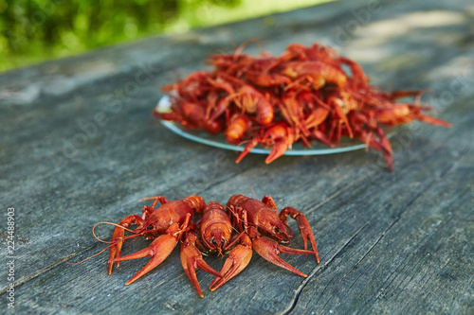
How far away does the white plate at column 259, row 150 sit from the point where this was shot? I need it in cm. No need to be exact. Answer in a sentence. Answer: The depth is 70 cm.
Distance of the pile of crayfish at column 290, row 100 from the lens? I need it in cm. No need to be exact. Tell me briefly. Answer: About 73 cm.
Figure out the length of the white plate at column 259, row 150. I need it in cm. No need to be exact. Tell me briefly. Answer: Roughly 26 cm at its longest.
Need the pile of crayfish at column 290, row 100's length. I need it in cm. No need to be exact. Answer in a sentence. Answer: I make the pile of crayfish at column 290, row 100 about 33 cm.
